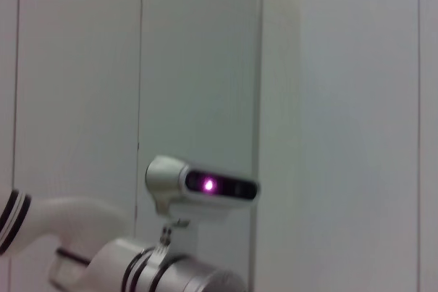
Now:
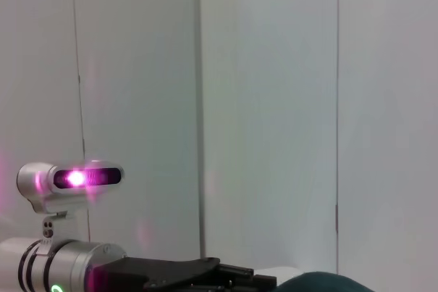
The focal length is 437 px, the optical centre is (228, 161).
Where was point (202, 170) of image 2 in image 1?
[255, 244]
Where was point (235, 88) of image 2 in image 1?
[295, 158]
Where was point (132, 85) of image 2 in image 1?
[188, 153]
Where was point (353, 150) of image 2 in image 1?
out of view
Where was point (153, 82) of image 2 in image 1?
[209, 150]
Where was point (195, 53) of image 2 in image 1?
[253, 123]
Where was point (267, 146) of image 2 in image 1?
[331, 221]
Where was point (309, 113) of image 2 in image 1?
[384, 187]
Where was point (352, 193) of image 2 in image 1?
out of view
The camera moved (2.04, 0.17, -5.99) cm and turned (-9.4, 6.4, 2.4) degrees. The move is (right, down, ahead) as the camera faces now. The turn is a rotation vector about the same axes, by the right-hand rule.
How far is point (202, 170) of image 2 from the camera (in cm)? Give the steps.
Match in image 1: (255, 244)
Lens distortion: small
With the camera's turn undone = (255, 244) rotated by (9.4, -6.4, -2.4) degrees = (208, 171)
Shift in x = 208 - 202 = 6 px, too small to triangulate
Depth by eye ≈ 136.4 cm
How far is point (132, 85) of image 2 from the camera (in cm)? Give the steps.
Match in image 1: (188, 153)
Lens distortion: small
With the camera's turn undone = (188, 153) rotated by (9.4, -6.4, -2.4) degrees = (135, 82)
Shift in x = 135 - 132 = 3 px, too small to triangulate
Depth by eye ≈ 131.7 cm
